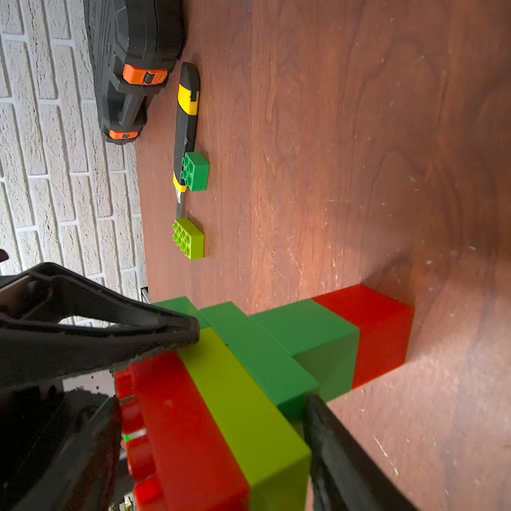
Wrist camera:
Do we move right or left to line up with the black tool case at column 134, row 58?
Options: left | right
left
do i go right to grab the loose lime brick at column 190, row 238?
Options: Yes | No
No
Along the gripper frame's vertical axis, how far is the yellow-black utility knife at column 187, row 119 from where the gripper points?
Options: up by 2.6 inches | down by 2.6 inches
up by 2.6 inches
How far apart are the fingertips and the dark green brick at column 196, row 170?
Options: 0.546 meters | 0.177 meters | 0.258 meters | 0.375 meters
0.258 meters
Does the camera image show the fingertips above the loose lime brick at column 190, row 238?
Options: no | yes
no
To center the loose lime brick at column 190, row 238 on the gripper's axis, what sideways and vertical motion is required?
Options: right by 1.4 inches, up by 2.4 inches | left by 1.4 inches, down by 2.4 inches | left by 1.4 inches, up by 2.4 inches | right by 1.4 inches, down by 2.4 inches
left by 1.4 inches, down by 2.4 inches
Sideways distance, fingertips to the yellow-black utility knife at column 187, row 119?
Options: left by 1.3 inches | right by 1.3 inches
left by 1.3 inches
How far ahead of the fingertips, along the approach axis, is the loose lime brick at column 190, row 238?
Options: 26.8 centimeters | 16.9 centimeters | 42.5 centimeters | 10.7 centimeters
26.8 centimeters
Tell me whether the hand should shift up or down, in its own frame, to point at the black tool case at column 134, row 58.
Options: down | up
up
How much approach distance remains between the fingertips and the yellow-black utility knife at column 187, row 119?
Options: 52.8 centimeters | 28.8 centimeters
28.8 centimeters
